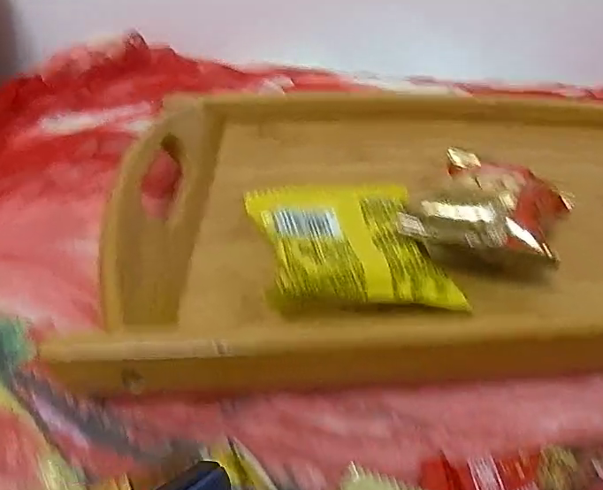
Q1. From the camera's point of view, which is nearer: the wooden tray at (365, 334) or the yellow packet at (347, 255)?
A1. the wooden tray

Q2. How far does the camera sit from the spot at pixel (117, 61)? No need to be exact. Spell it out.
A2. six hundred forty millimetres

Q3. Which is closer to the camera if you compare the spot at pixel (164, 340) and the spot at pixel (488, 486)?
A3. the spot at pixel (488, 486)

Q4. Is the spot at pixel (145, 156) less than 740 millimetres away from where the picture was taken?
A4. yes

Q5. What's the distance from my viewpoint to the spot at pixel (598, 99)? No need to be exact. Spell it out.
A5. five hundred ninety-four millimetres

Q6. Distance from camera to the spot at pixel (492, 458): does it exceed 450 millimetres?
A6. no

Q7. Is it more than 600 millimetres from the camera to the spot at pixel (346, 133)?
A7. no

